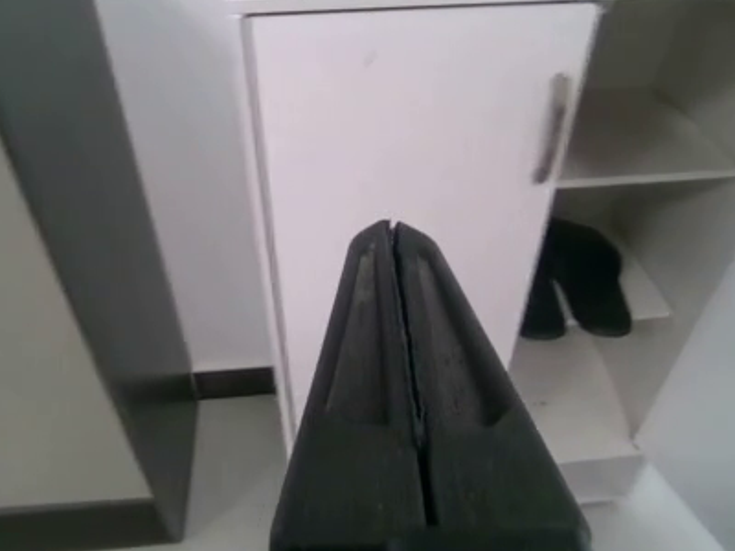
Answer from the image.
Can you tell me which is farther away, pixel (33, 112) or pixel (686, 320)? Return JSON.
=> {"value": "pixel (686, 320)"}
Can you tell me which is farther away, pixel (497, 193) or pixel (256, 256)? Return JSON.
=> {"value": "pixel (256, 256)"}
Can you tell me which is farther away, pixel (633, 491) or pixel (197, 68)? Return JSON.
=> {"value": "pixel (633, 491)"}
